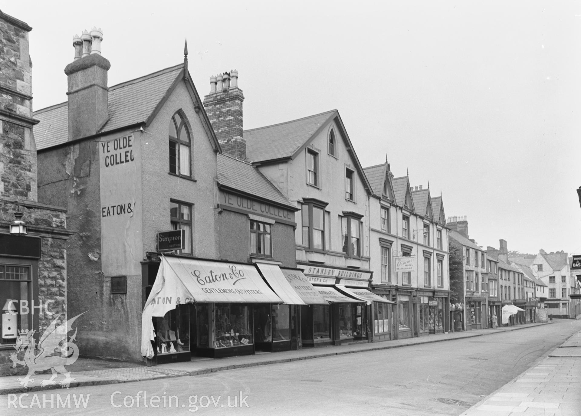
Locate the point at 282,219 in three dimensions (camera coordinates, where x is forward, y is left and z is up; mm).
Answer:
(26672, 370, -511)

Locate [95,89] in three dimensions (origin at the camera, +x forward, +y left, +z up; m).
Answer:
(20.69, 6.71, 4.10)

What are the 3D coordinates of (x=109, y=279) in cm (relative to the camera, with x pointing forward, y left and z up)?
(1962, 590, -234)

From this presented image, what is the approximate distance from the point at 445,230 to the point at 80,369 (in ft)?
133

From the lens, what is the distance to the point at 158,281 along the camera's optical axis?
62.1 ft

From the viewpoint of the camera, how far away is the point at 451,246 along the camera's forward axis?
187ft

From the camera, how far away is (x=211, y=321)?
21625mm

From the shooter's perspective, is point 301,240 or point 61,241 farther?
point 301,240

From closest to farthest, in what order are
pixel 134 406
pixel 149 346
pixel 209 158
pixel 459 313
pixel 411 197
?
pixel 134 406, pixel 149 346, pixel 209 158, pixel 411 197, pixel 459 313

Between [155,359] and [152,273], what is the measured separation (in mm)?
2695

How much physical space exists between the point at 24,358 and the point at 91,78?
1000 centimetres

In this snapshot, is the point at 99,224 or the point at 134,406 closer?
the point at 134,406

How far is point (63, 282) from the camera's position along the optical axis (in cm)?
1684

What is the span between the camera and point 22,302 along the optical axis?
15531mm

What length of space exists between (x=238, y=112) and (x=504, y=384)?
1887 cm

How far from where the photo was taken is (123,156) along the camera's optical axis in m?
19.8

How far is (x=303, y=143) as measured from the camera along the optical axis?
2958 cm

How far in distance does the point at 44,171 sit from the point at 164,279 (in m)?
6.44

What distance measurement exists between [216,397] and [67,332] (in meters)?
8.37

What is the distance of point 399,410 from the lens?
1066 centimetres

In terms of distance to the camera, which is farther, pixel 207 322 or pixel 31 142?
pixel 207 322

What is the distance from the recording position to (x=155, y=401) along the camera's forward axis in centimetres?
1111

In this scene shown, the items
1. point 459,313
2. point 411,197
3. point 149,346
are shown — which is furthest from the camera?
point 459,313
